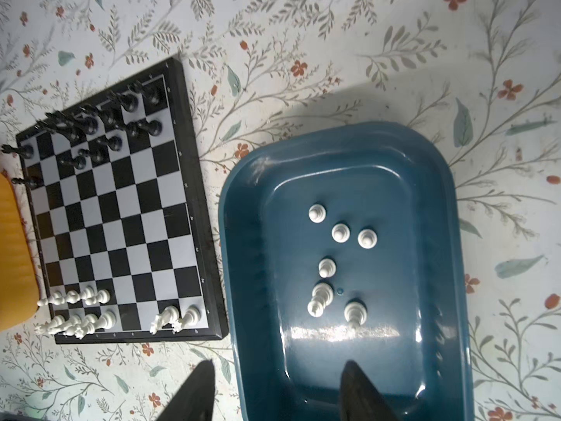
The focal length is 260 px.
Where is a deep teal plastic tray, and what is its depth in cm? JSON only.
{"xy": [370, 168], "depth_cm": 22.6}
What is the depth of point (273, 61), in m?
0.252
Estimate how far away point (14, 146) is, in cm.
39.4
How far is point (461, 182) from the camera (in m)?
0.208
